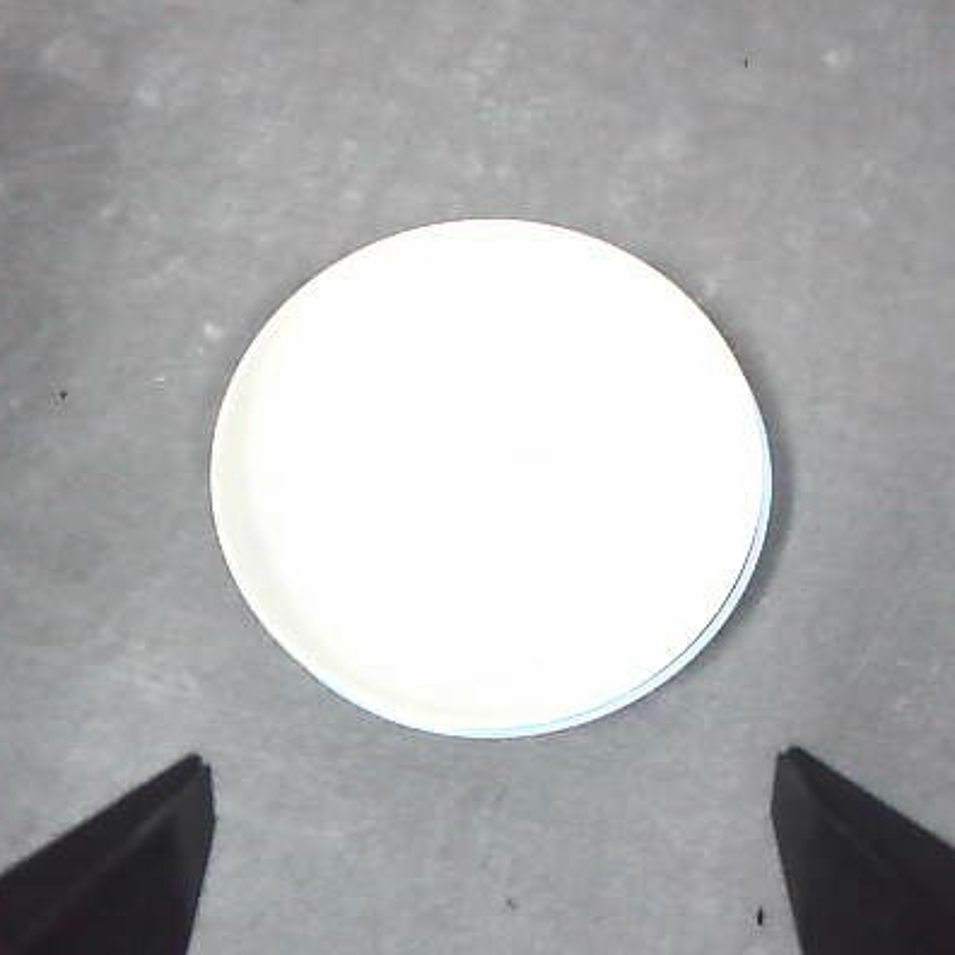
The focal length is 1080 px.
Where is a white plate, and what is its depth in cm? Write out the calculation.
Location: (490, 471)
Edges: (303, 665), (679, 290)
Size in the image = sqrt((679 - 303)^2 + (665 - 290)^2) = 531 px
Real size: about 20.4 cm
Distance from the camera = focal length * real size / size in the image = 1080 * 20.4 / 531 = 41.5 cm
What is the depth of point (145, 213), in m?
0.50
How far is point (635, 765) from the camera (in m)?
0.38
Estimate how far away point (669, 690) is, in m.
0.39
